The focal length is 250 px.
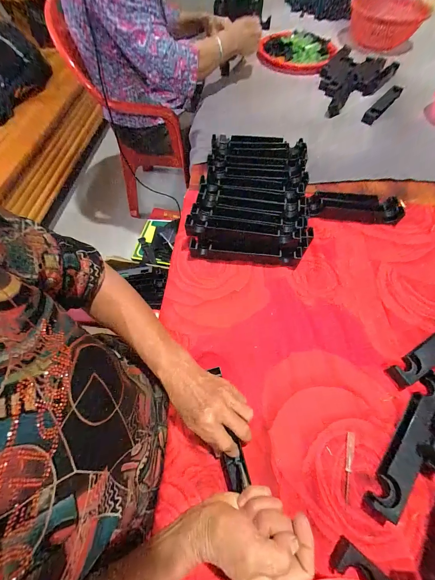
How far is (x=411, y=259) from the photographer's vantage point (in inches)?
18.73

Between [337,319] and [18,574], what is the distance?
0.430 metres

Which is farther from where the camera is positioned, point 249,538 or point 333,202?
point 333,202

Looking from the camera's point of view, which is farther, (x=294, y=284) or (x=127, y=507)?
(x=294, y=284)

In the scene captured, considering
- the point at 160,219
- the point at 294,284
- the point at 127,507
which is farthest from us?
the point at 160,219

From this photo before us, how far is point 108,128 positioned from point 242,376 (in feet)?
4.333

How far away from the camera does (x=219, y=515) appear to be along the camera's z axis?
248mm

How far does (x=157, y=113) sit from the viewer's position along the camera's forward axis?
812 mm

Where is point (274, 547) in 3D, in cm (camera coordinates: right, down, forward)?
(5.1, 23.0, 22.6)

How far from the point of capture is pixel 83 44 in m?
0.717

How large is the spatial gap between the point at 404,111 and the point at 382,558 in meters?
0.957

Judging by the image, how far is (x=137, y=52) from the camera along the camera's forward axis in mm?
637

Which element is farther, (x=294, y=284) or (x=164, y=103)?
(x=164, y=103)

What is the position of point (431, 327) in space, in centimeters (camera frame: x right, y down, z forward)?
(35.3, 6.1, 41.9)

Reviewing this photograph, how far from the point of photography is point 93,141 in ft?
4.155

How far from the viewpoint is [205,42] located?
61.5cm

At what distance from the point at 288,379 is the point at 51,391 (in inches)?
11.60

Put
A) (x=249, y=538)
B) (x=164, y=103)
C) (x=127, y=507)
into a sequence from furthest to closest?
(x=164, y=103) > (x=127, y=507) > (x=249, y=538)

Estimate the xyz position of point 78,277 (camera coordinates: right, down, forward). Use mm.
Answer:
(-169, -15, 308)

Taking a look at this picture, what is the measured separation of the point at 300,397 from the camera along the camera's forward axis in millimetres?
357

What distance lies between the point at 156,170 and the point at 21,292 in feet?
4.596

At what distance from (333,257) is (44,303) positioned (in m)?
0.441

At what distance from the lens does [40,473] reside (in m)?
0.176
